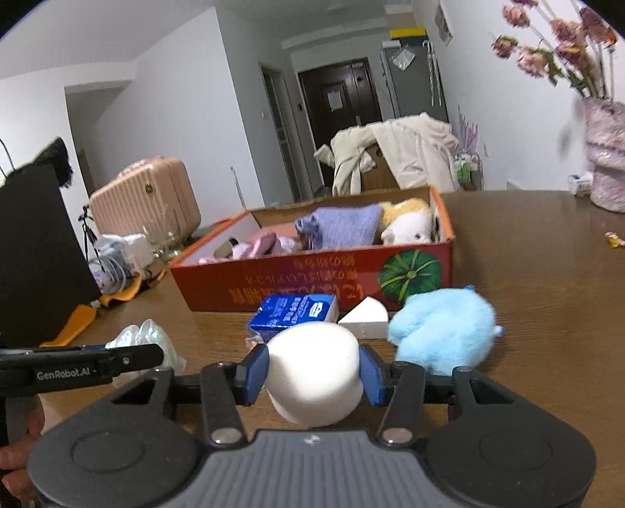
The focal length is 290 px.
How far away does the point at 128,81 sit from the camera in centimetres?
238.5

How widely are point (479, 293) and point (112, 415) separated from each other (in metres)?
0.307

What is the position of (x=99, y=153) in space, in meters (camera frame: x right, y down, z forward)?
(-3.070, -1.834, 2.991)

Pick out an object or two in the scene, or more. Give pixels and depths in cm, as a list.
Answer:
- white foam wedge [365, 319]: 24.7 cm
- white foam cylinder [315, 371]: 12.6 cm
- blue fluffy toy [443, 330]: 19.0 cm
- blue tissue pack [293, 315]: 26.5 cm

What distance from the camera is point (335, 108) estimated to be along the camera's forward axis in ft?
13.539

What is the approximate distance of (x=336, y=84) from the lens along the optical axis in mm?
3904

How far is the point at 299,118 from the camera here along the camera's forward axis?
407.9 centimetres

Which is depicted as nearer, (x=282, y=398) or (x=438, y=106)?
(x=282, y=398)

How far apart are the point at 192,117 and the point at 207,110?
0.667 feet

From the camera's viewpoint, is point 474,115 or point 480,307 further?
point 474,115

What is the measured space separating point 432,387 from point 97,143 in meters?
4.675

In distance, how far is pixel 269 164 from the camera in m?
3.096

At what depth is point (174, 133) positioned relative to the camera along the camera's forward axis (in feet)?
8.812

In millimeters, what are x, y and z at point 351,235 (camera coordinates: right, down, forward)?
(50, -61, 383)

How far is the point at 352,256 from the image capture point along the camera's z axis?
0.256 metres

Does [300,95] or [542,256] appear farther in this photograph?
[300,95]

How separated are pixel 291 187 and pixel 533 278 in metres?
3.765

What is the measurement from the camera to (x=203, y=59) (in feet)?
7.208
